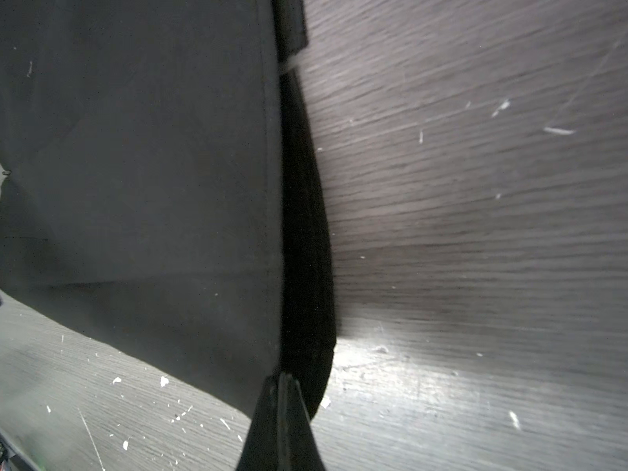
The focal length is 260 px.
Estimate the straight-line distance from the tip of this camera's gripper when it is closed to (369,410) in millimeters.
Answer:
60

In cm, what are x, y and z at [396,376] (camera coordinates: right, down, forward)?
(3.7, 6.0, 12.5)

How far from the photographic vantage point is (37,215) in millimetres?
238

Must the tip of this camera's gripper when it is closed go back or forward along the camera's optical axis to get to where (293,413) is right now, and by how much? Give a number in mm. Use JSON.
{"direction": "back", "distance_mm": 20}

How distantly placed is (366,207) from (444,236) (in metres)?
0.033

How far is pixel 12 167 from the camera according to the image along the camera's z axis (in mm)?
251

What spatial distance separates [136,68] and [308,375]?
0.188 m

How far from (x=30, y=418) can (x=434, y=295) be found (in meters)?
0.591

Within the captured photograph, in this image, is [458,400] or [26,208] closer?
[458,400]

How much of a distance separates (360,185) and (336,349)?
0.252 ft

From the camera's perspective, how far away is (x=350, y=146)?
123 millimetres

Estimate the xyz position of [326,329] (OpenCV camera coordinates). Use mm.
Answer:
(5, 45, 136)

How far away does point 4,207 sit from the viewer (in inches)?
11.39

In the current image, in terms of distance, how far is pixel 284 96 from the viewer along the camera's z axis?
12.8cm

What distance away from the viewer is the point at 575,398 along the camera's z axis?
0.101m

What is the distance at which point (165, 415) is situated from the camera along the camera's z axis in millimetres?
203

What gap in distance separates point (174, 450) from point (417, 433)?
0.197 metres

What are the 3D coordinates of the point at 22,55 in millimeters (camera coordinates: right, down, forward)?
(-256, -148, 204)

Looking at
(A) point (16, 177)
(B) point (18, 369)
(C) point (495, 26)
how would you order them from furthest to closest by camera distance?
(B) point (18, 369) > (A) point (16, 177) > (C) point (495, 26)

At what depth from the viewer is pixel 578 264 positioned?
97 mm

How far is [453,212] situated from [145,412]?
274mm

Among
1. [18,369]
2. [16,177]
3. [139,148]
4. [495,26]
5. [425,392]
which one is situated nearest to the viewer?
[495,26]

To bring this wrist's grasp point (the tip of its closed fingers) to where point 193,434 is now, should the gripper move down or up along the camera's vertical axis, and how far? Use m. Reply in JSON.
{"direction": "down", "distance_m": 0.090}

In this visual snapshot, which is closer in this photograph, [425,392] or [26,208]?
[425,392]

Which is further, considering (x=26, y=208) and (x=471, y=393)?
(x=26, y=208)

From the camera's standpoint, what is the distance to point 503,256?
0.345ft

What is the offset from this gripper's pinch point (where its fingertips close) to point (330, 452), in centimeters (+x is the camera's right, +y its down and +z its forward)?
(1.8, 5.8, 4.9)
